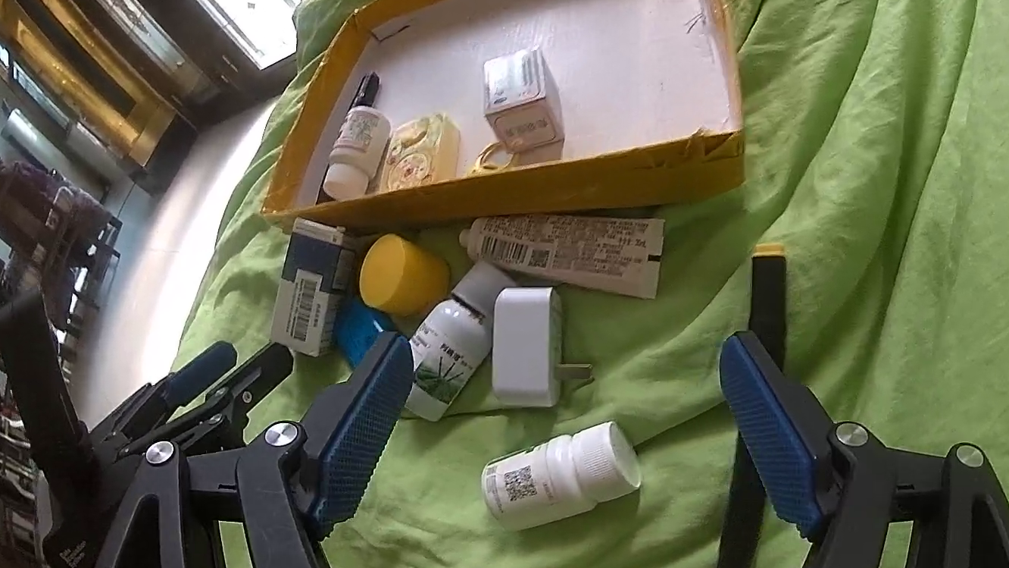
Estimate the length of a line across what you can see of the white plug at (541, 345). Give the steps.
Physical size ≈ 4.8 cm
Edge pixels: (541, 287), (541, 406)
Size in the image = 406 − 287 = 119 px
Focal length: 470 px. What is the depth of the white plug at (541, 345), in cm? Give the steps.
Distance from the camera = focal length × physical size / size in the image = 470 × 4.8 / 119 = 19.0 cm
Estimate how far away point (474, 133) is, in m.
0.28
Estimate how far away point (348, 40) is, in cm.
37.7
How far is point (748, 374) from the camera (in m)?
0.09
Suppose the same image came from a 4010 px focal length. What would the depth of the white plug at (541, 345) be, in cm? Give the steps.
Distance from the camera = focal length × physical size / size in the image = 4010 × 4.8 / 119 = 161.7 cm
